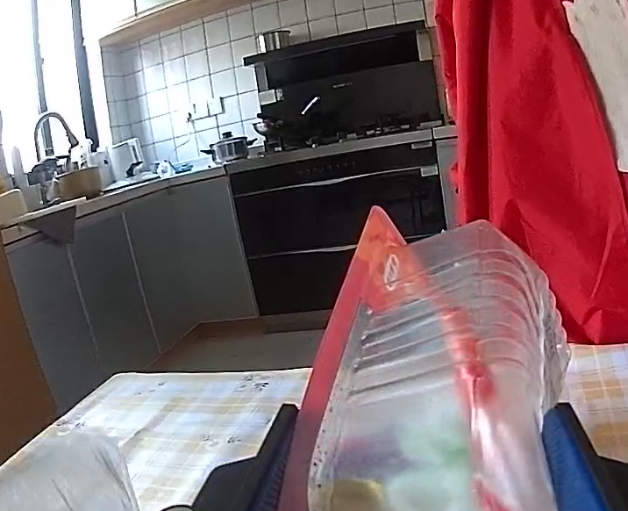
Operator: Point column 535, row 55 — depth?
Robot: Maybe 0.612 metres.
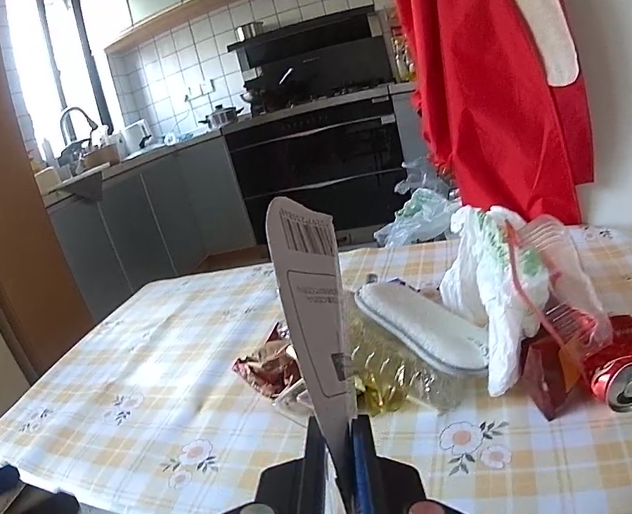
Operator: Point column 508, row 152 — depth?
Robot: Maybe 0.662 metres.
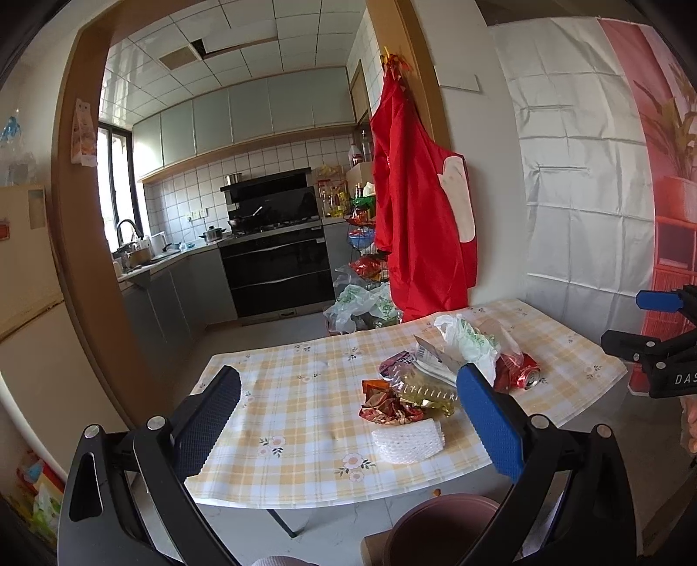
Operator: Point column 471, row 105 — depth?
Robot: Maybe 0.701 metres.
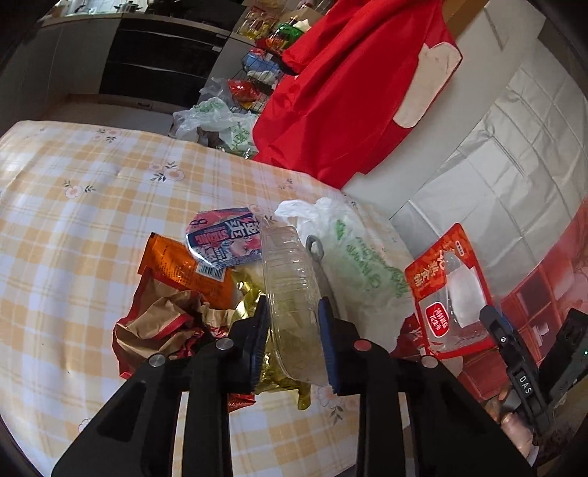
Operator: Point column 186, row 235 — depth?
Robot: Maybe 0.250 metres.
